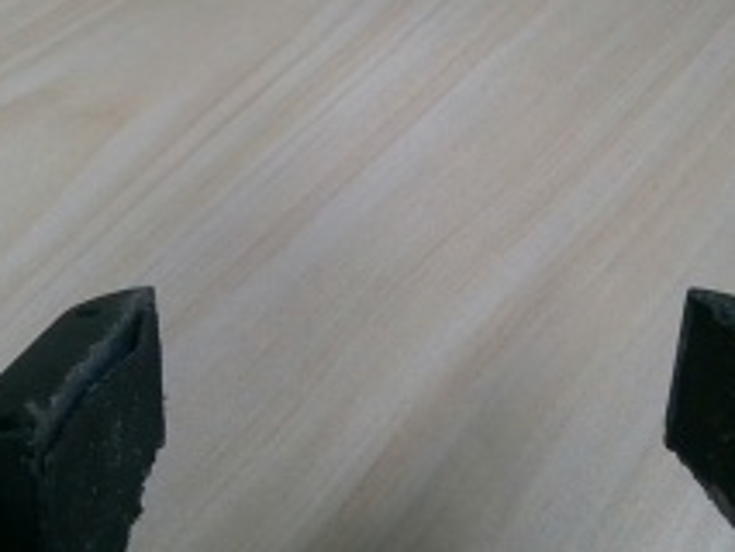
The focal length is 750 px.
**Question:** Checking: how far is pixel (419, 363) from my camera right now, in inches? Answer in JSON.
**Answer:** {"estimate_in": 5.9}

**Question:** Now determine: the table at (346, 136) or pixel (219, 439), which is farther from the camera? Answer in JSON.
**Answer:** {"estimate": "table at (346, 136)"}

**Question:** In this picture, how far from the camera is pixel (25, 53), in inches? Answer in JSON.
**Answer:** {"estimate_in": 7.0}

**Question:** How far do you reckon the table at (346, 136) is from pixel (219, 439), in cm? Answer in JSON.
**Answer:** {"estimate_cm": 7.7}

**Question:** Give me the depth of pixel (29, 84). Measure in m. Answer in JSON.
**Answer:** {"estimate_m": 0.172}

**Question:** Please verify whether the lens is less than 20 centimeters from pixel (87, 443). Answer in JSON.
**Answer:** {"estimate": true}

